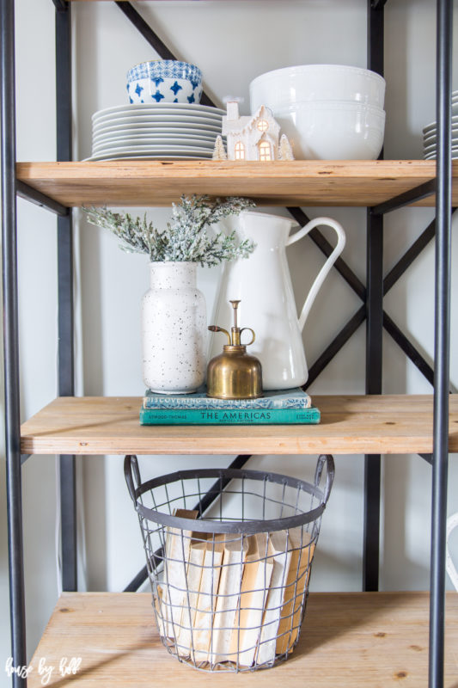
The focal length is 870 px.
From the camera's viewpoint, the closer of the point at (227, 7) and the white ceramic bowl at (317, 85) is the white ceramic bowl at (317, 85).
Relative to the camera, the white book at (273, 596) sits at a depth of 1.39 meters.
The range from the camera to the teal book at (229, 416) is 1.40 meters.
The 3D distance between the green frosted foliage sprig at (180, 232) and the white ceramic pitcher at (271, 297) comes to 0.19 meters.
